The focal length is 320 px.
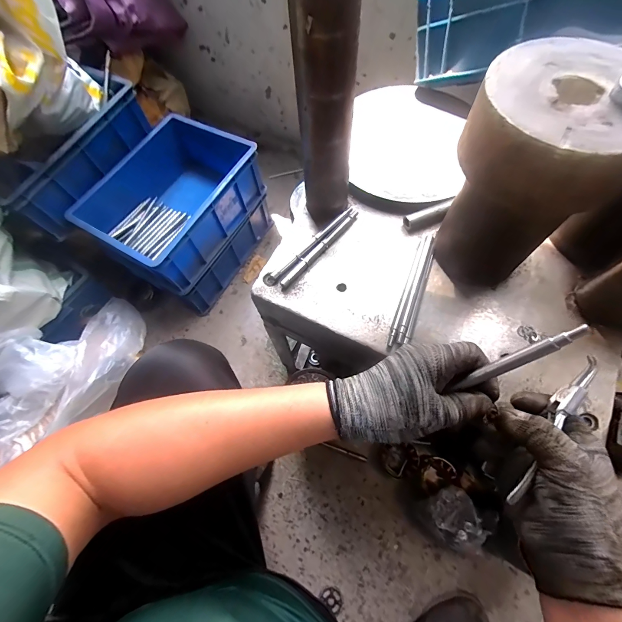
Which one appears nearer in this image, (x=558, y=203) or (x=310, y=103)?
(x=558, y=203)

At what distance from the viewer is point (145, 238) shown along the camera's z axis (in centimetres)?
82.8

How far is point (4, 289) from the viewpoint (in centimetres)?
67.0

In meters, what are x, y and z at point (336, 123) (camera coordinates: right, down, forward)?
(0.029, -0.214, 0.365)

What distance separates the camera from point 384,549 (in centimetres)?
68.4

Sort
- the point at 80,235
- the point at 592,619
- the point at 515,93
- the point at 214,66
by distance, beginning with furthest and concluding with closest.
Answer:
the point at 214,66
the point at 80,235
the point at 515,93
the point at 592,619

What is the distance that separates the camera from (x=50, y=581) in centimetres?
21.0

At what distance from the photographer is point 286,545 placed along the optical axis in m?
0.693

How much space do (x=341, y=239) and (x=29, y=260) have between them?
2.772 feet

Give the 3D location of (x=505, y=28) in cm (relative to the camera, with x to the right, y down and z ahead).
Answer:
(27.4, -39.9, 45.2)

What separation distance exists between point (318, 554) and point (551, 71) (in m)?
0.858

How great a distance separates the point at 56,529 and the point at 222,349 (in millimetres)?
658

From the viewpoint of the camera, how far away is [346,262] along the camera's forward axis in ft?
1.524

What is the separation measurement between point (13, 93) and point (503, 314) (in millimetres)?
849

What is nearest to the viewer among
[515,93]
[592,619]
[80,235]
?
[592,619]

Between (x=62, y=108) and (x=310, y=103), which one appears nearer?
(x=310, y=103)

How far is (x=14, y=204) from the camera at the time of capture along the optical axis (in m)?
0.658

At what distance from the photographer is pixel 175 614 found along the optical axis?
0.960 feet

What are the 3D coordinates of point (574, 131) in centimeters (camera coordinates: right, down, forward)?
(20.0, -13.6, 24.3)

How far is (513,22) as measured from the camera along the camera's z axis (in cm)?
44.3

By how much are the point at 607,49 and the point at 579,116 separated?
99mm

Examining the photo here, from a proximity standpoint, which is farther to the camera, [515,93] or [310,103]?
[310,103]

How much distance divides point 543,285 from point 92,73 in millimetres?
1035
